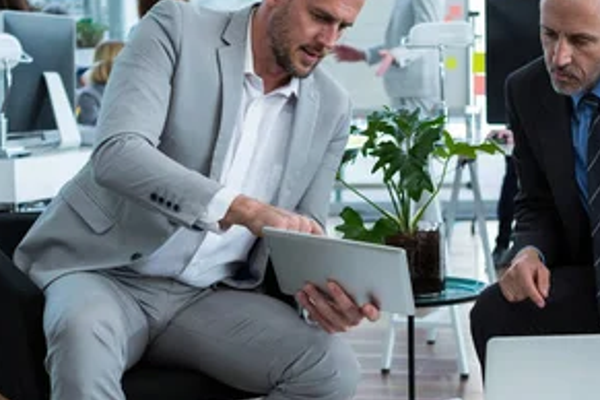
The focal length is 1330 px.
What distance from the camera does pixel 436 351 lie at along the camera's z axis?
4.96 metres

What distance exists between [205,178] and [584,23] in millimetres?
845

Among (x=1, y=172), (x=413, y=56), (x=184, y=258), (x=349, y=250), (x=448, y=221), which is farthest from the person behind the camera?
(x=413, y=56)

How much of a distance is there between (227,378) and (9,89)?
234 centimetres

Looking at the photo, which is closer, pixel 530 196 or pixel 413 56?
pixel 530 196

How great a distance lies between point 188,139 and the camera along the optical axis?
8.59 ft

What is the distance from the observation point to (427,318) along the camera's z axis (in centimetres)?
516

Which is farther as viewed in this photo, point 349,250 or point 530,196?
point 530,196

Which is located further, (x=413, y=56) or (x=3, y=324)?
(x=413, y=56)

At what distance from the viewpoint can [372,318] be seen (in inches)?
92.5

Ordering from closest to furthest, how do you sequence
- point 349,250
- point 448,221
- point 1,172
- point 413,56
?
point 349,250
point 1,172
point 448,221
point 413,56

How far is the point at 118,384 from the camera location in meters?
2.33

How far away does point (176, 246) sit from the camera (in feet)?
8.64

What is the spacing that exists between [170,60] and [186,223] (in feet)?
1.22

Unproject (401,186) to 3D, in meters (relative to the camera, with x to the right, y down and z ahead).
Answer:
(0.24, -0.03, 3.13)

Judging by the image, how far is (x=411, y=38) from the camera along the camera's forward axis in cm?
556

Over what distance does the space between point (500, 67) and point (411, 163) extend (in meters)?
2.04

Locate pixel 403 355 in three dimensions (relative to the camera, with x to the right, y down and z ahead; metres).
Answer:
(0.38, 0.58, 4.91)

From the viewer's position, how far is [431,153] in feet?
10.3

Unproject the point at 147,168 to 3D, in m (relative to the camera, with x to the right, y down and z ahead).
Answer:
(-0.28, -0.06, 2.44)

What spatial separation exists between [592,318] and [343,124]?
671 millimetres

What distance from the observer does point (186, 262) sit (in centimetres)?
264

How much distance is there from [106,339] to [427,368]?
97.8 inches
